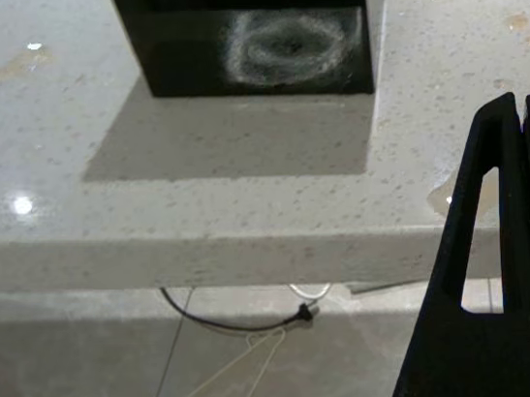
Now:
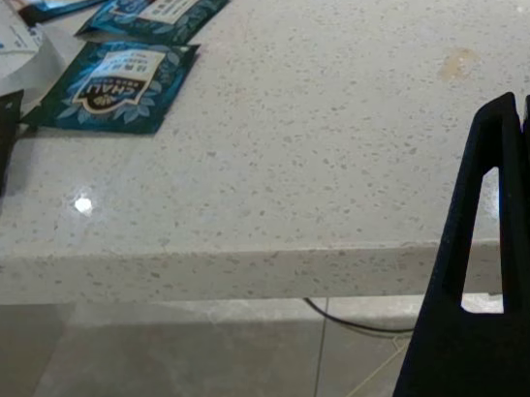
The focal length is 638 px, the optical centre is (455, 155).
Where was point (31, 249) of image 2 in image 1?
out of view
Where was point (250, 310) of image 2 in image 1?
[108, 308]
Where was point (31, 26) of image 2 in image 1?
out of view
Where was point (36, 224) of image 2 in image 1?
out of view
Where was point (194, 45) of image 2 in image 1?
out of view
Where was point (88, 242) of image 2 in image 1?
out of view
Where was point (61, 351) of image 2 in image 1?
out of view
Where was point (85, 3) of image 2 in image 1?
out of view
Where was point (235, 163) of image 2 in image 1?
out of view
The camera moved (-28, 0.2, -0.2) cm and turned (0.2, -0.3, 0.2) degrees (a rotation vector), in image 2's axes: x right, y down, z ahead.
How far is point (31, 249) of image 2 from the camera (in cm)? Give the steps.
In image 1: out of view, so can't triangulate
Depth by eye ≈ 31.3 cm
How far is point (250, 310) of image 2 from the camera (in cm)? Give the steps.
In image 1: (108, 308)
Lens distortion: small
Corrected for the turn = (108, 308) rotated by (-0.2, 0.3, -0.2) degrees = (113, 311)
Shift in x = 113 − 250 = -137 px
Pixels from centre = 113 − 455 = -342 px
Depth = (focal length × move right − pixels from centre × move ahead) / shift = (638 × (-28) − (-342) × (-0.2)) / (-137) = (-17864 − 68.4) / (-137) = -17932.4 / (-137) = 130.9 cm
